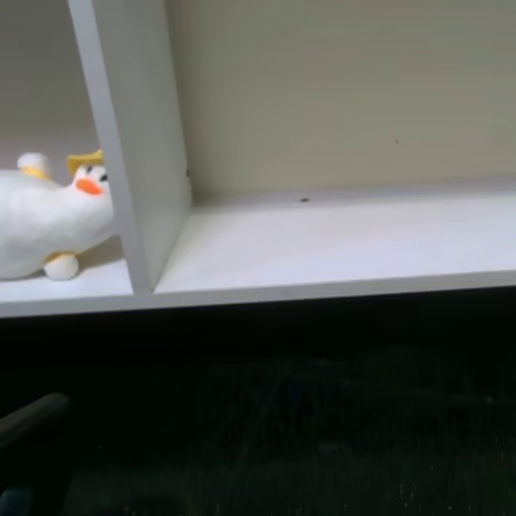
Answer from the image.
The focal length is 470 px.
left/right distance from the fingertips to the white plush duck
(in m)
left by 0.186 metres
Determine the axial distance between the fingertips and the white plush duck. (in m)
0.214 metres
